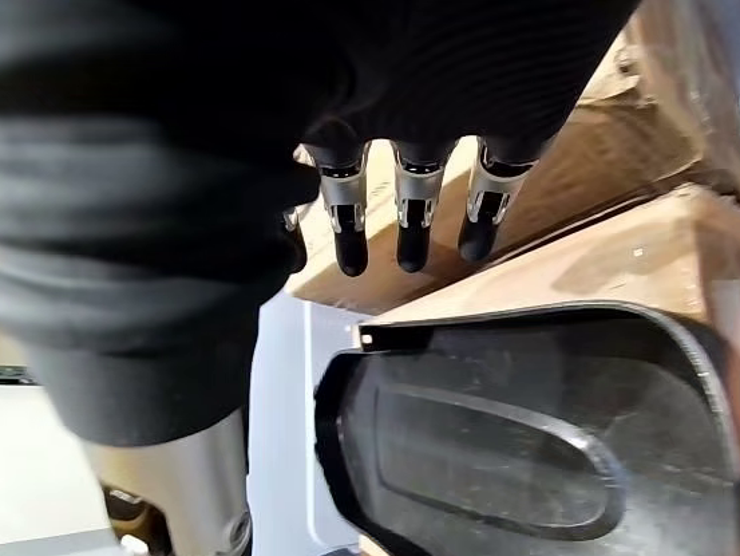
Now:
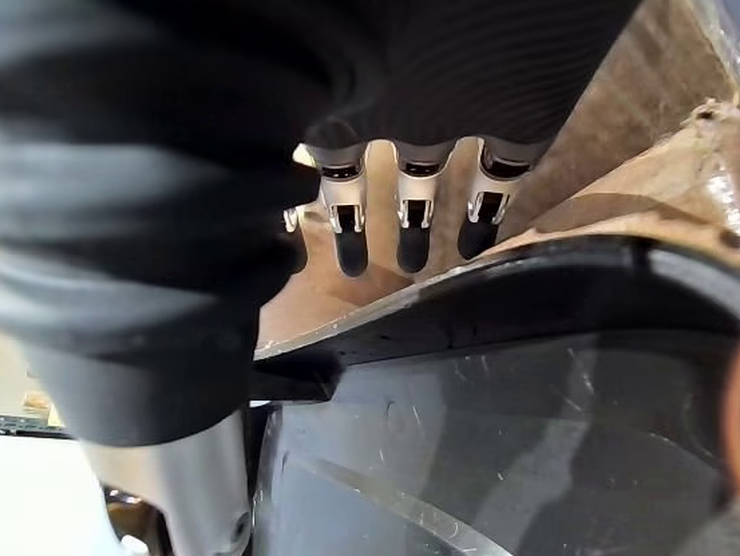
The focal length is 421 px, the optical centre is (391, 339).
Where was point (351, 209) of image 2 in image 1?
on the gripper
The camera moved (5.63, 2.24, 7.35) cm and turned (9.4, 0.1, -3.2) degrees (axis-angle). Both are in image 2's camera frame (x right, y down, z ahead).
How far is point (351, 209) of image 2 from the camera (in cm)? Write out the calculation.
In image 1: it moves with the camera, so can't triangulate
Depth by eye ≈ 14.7 cm
